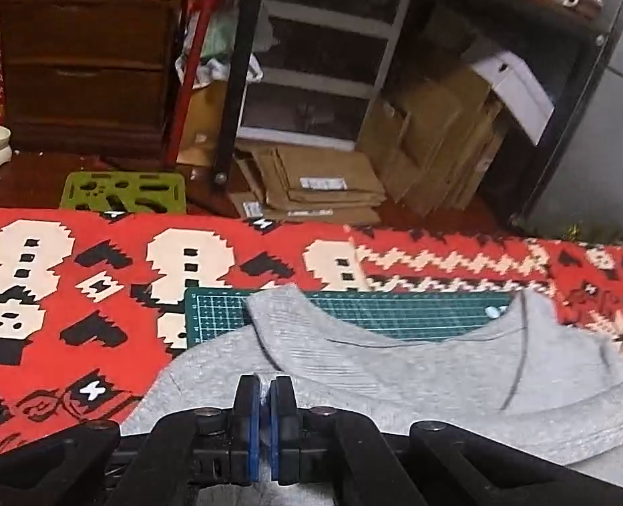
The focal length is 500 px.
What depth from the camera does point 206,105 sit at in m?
1.25

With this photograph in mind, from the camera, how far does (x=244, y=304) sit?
362 mm

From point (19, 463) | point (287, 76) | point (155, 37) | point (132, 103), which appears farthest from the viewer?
point (287, 76)

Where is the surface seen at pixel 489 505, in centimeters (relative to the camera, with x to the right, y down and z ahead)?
(2.8, 3.7, 6.5)

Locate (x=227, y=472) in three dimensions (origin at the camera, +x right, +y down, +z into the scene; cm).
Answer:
(-1.7, 4.6, 9.5)

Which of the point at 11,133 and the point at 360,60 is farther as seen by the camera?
the point at 360,60

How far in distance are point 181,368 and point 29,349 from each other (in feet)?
0.34

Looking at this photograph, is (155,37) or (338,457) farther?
(155,37)

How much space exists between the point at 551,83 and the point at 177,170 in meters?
1.13

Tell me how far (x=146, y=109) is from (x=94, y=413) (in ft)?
3.79

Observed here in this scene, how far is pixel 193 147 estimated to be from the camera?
1.31m

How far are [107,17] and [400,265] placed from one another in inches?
41.13

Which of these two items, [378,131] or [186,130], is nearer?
[186,130]

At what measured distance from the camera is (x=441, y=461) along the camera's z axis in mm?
81

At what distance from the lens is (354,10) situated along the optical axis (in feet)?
4.49

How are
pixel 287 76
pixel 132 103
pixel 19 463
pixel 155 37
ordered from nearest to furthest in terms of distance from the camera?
pixel 19 463, pixel 155 37, pixel 132 103, pixel 287 76

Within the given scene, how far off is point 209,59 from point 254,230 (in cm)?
88.8

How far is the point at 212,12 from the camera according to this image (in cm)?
108.7

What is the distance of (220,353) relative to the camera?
31.5 centimetres

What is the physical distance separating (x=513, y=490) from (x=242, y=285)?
32.5 centimetres

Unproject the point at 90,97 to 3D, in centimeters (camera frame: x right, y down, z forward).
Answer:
(-59.2, -43.2, 121.0)

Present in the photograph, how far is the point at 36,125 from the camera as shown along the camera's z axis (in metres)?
1.23

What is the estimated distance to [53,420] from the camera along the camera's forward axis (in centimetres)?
25.3
